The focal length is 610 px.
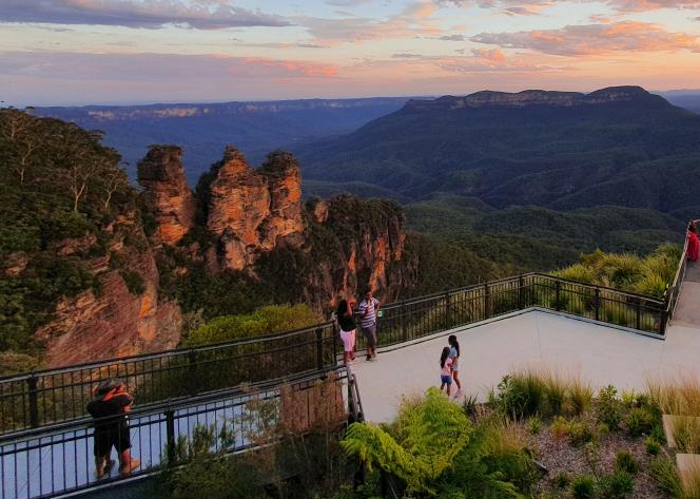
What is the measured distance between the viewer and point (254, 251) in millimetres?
66609

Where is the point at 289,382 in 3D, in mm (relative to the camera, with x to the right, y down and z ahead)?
(-923, 2023, 9193)

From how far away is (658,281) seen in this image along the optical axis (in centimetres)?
1751

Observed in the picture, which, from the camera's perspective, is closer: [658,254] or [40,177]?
[658,254]

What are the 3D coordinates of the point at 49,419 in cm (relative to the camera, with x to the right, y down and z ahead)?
(-611, 345, 1229)

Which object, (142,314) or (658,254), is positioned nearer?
(658,254)

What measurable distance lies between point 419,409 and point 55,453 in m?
5.34

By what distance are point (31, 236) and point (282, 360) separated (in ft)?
81.3

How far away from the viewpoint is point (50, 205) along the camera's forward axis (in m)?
37.2

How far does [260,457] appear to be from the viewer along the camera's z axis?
23.9ft

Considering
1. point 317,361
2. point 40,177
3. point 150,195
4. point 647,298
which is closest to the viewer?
point 317,361

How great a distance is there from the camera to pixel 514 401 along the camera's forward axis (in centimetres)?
1008

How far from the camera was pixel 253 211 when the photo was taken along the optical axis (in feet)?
214

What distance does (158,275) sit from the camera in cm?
4972

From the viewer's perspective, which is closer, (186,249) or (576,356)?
(576,356)

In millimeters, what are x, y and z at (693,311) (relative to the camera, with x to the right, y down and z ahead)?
(9395, 1707, 16505)

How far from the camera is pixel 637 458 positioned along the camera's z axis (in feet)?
26.2

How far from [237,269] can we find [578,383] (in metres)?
54.0

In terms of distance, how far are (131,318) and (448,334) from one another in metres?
28.5

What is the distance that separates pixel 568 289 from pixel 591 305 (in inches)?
33.5

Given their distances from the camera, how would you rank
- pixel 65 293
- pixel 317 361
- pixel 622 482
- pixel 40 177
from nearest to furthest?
pixel 622 482 → pixel 317 361 → pixel 65 293 → pixel 40 177

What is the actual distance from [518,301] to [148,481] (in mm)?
11896

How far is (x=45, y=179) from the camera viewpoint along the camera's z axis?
39.4 m
